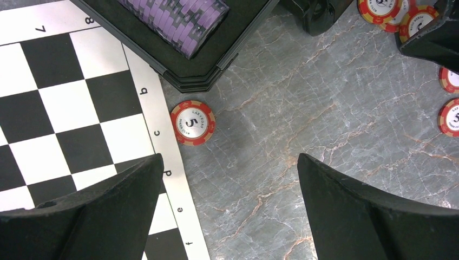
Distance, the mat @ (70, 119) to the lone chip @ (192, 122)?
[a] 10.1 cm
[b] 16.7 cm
a
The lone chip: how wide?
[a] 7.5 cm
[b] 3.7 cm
b
